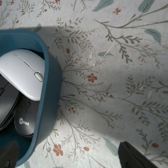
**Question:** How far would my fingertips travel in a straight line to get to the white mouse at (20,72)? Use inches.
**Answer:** Roughly 4.3 inches.

